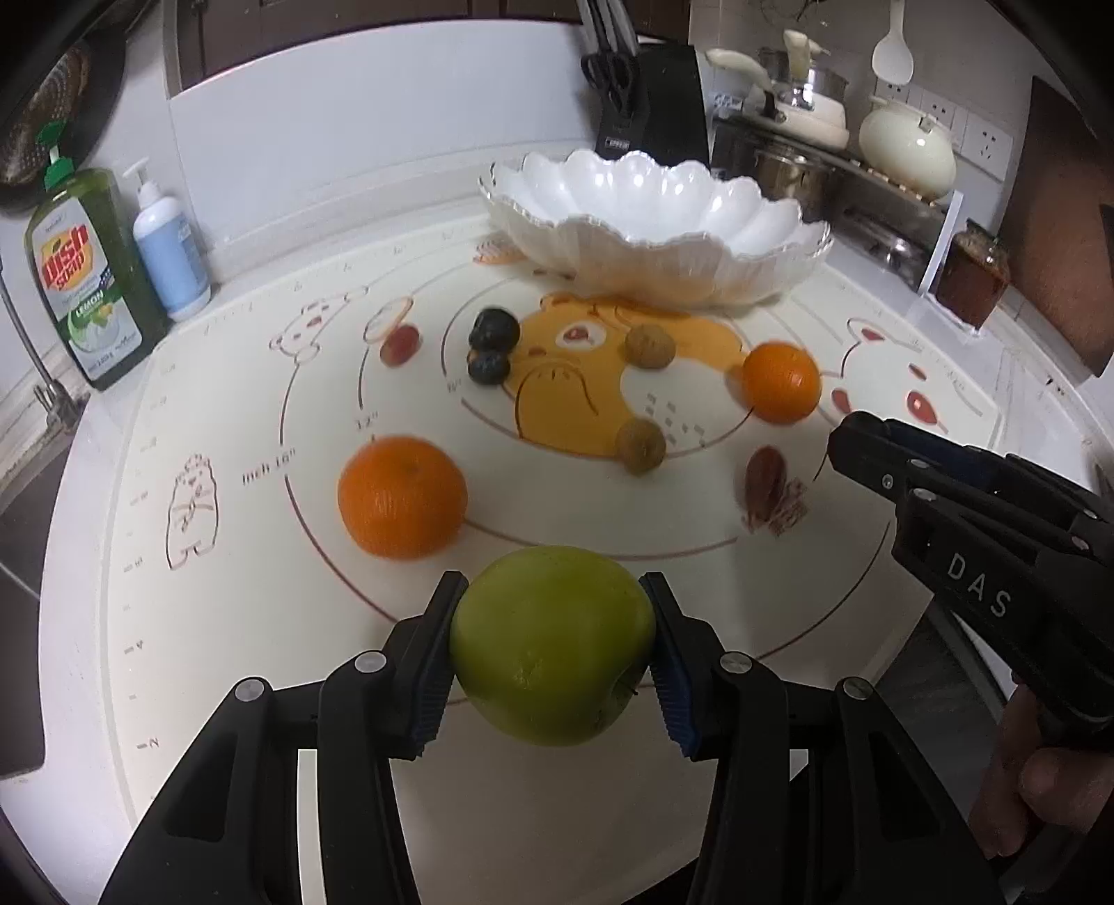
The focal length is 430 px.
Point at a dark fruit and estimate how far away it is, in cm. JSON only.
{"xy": [496, 331], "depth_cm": 22.4}
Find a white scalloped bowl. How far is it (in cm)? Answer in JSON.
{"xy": [585, 202], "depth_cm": 36.6}
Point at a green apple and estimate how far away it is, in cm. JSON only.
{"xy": [551, 636], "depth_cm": 7.9}
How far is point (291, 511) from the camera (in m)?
0.17
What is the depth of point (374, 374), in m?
0.23
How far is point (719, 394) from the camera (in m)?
0.22
